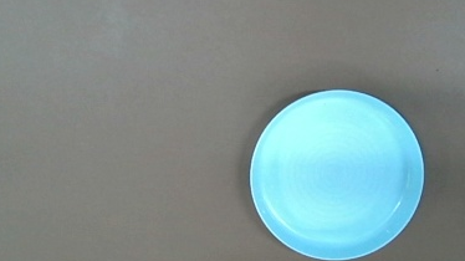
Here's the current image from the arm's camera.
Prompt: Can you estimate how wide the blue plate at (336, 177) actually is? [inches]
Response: 7 in

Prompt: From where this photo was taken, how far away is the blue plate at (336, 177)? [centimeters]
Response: 53 cm

